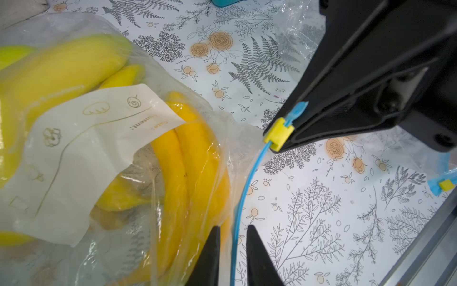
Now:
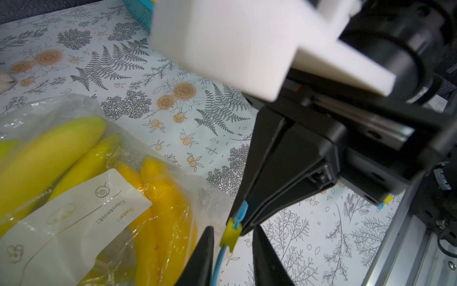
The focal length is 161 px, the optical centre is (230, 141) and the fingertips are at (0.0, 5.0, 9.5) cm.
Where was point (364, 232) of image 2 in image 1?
[400, 221]
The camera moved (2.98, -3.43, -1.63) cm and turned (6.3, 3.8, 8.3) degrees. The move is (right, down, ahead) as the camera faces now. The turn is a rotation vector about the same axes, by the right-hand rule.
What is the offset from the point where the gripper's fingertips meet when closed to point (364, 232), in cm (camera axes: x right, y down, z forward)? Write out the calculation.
Same point in image 1: (400, 221)
Lens distortion: small
Without the rotation = (400, 221) rotated by (-6.3, -3.8, -8.3) degrees = (397, 213)
Disparity in x = 397 - 364 = 33 px
Pixels from centre = 397 - 230 = 167 px
Depth = (focal length * move right - pixels from centre * move ahead) / disparity = (161 * 2.98 - 167 * (-1.63)) / 33 = (479.78 - (-272.21)) / 33 = 751.99 / 33 = 22.8 cm
Right of the camera ~ 19.0 cm
Down from the camera ~ 12.1 cm
Offset = (right, down, depth) - fingertips = (19.0, 12.1, 22.8) - (0.0, 5.0, 9.5) = (19.0, 7.1, 13.3) cm
Between the fingers? no
